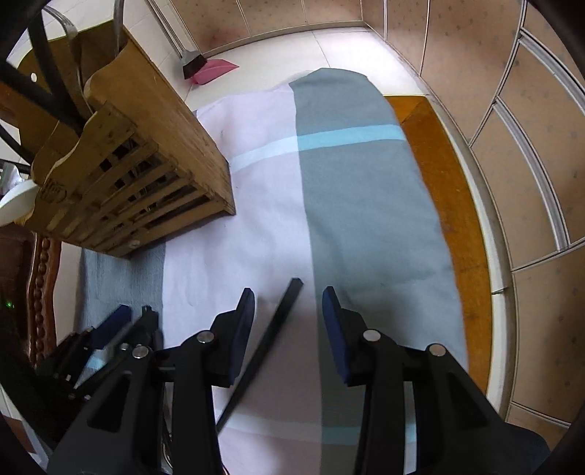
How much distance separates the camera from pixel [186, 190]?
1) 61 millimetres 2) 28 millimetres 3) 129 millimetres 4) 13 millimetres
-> 3)
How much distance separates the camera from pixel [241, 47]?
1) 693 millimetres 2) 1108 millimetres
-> 2)
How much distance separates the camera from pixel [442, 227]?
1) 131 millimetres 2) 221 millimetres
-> 1)
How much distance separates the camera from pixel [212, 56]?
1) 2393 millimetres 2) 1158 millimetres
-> 2)
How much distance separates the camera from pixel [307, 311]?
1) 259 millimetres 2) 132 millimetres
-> 2)
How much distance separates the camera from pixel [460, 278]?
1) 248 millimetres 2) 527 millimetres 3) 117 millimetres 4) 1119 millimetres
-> 3)
